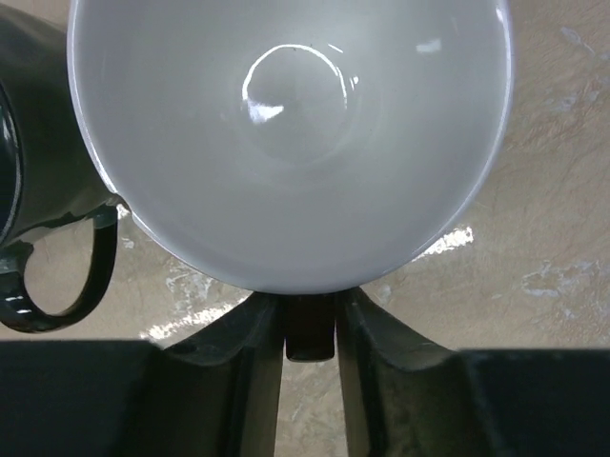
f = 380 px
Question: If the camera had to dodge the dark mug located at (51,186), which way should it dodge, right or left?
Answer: right

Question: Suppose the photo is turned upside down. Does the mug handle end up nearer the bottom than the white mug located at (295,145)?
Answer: no

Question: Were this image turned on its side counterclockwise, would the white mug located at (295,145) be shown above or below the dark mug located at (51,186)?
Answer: above

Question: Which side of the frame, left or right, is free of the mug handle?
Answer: right

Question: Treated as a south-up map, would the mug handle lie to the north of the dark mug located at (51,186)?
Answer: yes

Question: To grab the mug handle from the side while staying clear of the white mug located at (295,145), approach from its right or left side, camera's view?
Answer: left

